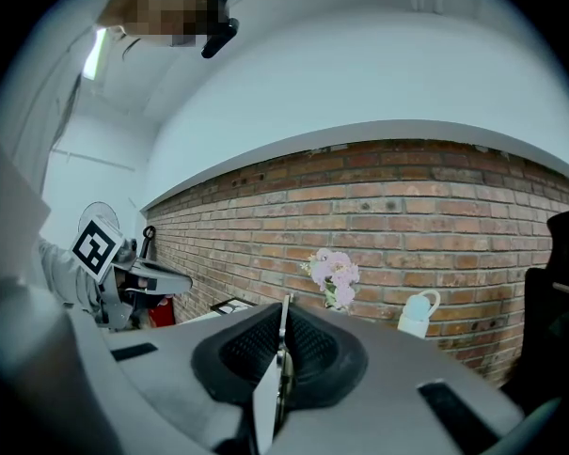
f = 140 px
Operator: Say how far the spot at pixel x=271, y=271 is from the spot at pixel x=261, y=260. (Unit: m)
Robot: 0.065 m.
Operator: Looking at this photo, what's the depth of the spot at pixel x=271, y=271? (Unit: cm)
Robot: 58.6 cm.
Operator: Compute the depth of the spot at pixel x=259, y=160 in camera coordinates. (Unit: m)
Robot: 0.609 m.
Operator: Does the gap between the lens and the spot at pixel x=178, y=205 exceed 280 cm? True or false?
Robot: False.
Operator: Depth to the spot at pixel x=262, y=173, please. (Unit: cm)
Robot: 66.4 cm.
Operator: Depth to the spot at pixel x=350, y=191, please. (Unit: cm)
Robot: 46.6 cm.
